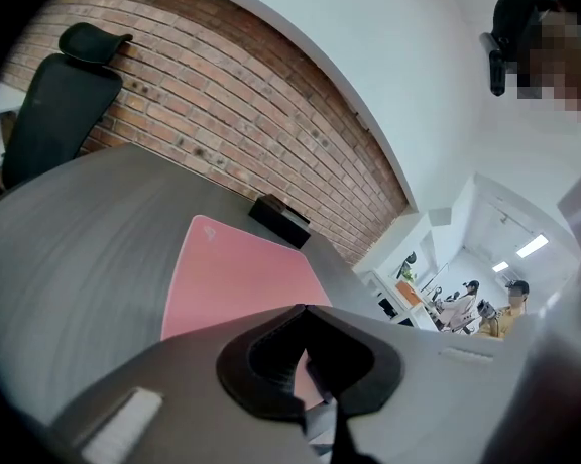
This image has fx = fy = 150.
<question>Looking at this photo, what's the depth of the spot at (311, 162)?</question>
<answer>roughly 723 millimetres</answer>
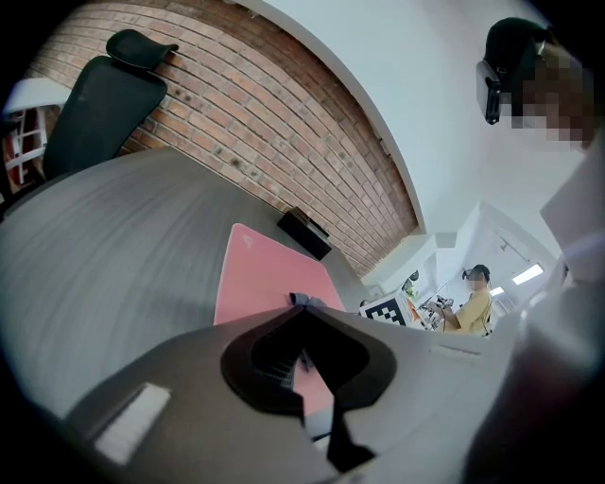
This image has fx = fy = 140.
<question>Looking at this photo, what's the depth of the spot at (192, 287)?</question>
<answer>roughly 181 millimetres</answer>
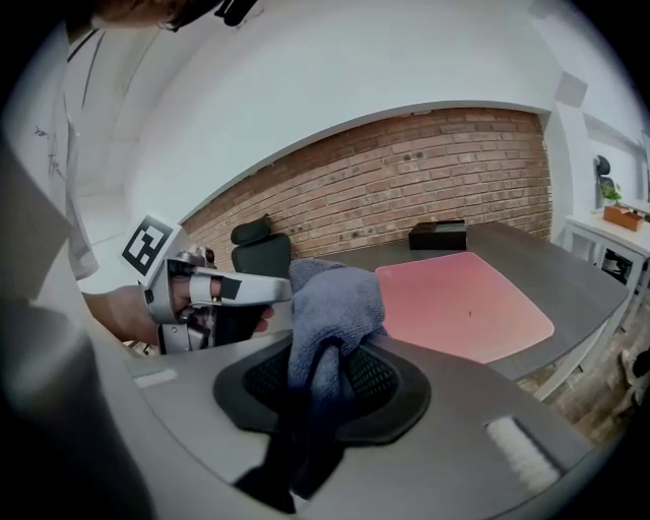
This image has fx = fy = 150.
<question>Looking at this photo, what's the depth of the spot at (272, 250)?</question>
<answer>roughly 961 millimetres</answer>
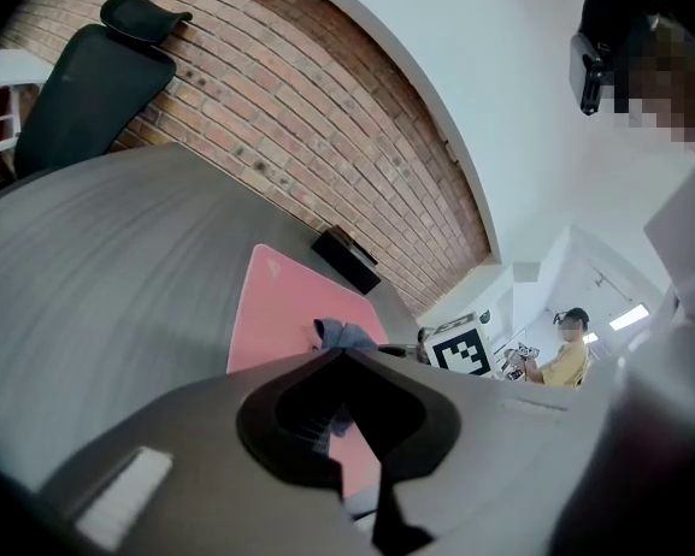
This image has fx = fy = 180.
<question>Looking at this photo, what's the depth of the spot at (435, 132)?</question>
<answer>roughly 581 millimetres</answer>
